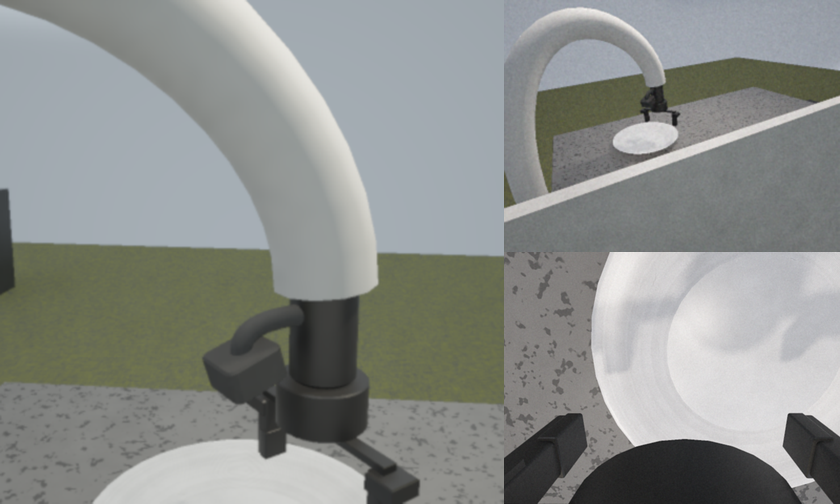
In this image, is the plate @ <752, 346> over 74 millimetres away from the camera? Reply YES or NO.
YES.

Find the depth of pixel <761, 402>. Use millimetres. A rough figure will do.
About 176 millimetres.

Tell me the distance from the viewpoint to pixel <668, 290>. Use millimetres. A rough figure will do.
About 150 millimetres.

